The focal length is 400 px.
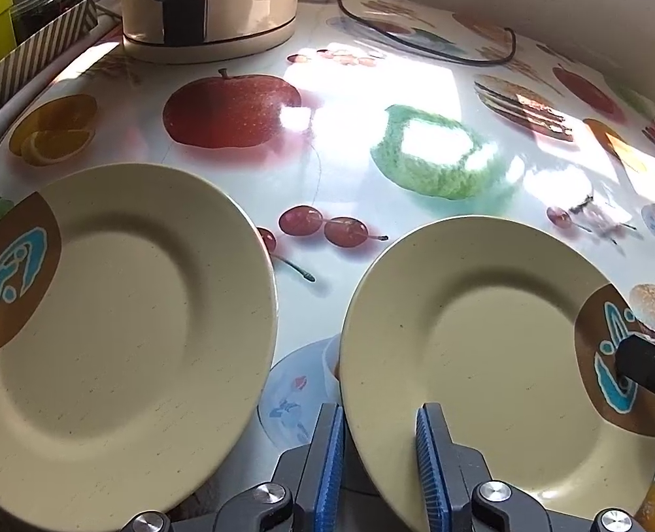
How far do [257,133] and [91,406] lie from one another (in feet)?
0.514

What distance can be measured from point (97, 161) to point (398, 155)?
165 millimetres

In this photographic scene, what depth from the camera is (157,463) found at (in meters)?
0.102

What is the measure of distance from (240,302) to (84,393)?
2.61 inches

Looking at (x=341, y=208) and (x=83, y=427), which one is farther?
(x=341, y=208)

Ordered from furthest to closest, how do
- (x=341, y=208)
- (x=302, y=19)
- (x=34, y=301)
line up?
(x=302, y=19), (x=341, y=208), (x=34, y=301)

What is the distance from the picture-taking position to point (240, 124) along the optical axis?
0.696 ft

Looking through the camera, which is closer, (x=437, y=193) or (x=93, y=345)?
(x=93, y=345)

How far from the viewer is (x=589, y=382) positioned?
13.8cm

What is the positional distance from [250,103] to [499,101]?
0.618 feet

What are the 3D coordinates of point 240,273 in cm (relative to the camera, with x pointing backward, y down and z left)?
(-14.0, 0.2, 3.1)

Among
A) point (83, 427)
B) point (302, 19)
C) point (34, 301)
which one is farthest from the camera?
point (302, 19)

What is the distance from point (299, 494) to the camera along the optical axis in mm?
75

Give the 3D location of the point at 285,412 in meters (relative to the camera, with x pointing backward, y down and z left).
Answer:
(-0.131, 0.050, 0.015)

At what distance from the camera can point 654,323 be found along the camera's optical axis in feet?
0.577

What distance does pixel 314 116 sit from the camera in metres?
0.223

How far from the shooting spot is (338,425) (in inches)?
4.10

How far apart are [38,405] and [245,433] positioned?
7.9 cm

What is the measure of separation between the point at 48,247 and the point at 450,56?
1.078 feet

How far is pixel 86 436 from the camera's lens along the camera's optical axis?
108 mm

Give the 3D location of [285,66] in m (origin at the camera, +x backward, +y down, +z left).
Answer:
(-0.255, -0.139, 0.032)

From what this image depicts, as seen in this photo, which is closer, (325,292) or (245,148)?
(325,292)

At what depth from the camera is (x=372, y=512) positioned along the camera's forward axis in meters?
0.114
